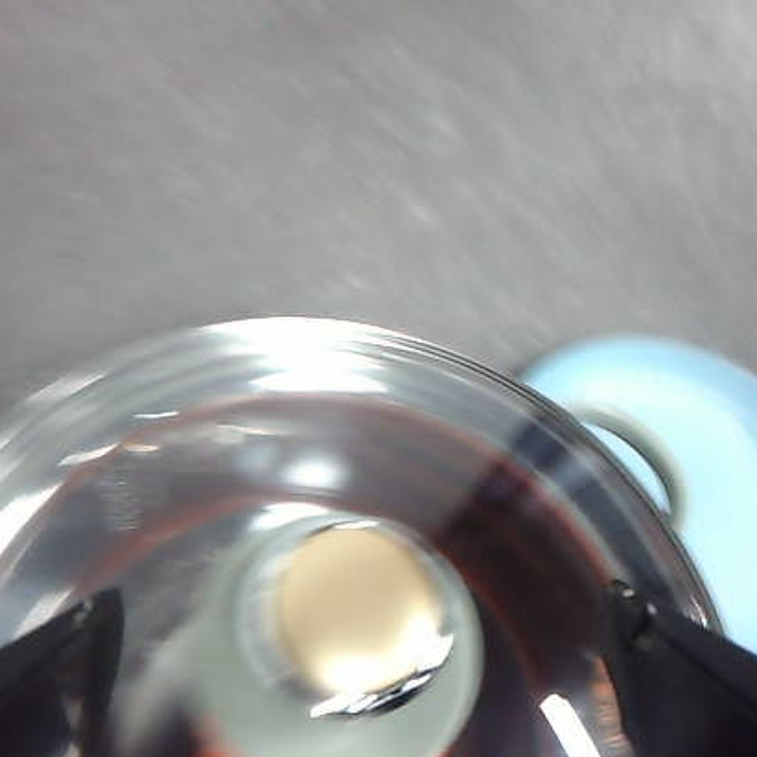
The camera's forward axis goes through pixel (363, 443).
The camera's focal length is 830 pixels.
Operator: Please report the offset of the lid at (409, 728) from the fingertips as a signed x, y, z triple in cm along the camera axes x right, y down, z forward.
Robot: [1.1, 3.9, 6.1]
